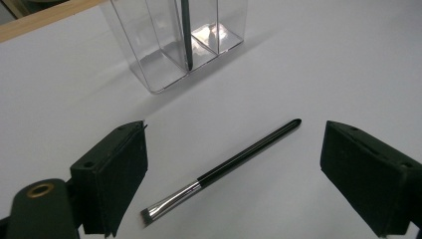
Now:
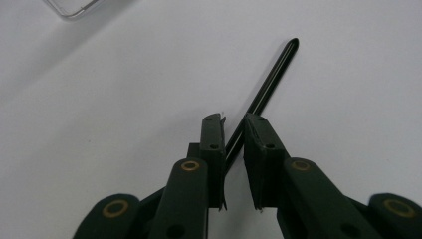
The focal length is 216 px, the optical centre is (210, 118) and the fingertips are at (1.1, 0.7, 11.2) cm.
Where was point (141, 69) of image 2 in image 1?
[195, 126]
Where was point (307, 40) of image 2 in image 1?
[309, 120]
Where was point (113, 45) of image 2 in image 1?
[180, 110]
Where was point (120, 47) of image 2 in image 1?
[184, 111]
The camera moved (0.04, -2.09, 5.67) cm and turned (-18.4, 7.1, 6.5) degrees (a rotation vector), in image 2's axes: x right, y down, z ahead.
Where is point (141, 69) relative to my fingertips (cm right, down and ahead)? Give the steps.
Match in image 1: (195, 126)
Lens distortion: small
With the camera's turn undone = (195, 126) rotated by (18.4, -7.1, -6.5) degrees = (163, 58)
Parallax in x = 163 - 141 = 22 px
Pixels from centre = 163 - 210 = -47 px
Depth = (focal length * move right - pixels from centre * move ahead) / parallax = (216 * 0.04 - (-47) * 5.67) / 22 = (8.64 - (-266.49)) / 22 = 275.13 / 22 = 12.5 cm
Right of the camera = (x - centre x) * depth / focal length = (141 - 210) * 12.5 / 216 = -4.0 cm
Down from the camera = (y - centre y) * depth / focal length = (69 - 118) * 12.5 / 216 = -2.8 cm
Offset = (right, down, depth) - fingertips = (-4.0, -2.8, 12.5) - (1.1, 0.7, 11.2) = (-5.1, -3.5, 1.3) cm
Between the fingers? no
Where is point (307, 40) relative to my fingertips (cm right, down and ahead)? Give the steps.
Match in image 1: (309, 120)
Lens distortion: small
With the camera's turn undone = (309, 120) rotated by (18.4, -7.1, -6.5) degrees = (278, 40)
Parallax in x = 278 - 307 = -29 px
Pixels from centre = 278 - 210 = 68 px
Depth = (focal length * move right - pixels from centre * move ahead) / parallax = (216 * 0.04 - 68 * 5.67) / (-29) = (8.64 - 385.56) / (-29) = -376.92 / (-29) = 13.0 cm
Right of the camera = (x - centre x) * depth / focal length = (307 - 210) * 13.0 / 216 = 5.8 cm
Down from the camera = (y - centre y) * depth / focal length = (40 - 118) * 13.0 / 216 = -4.7 cm
Offset = (right, down, depth) - fingertips = (5.8, -4.7, 13.0) - (1.1, 0.7, 11.2) = (4.7, -5.4, 1.8) cm
Between the fingers? no
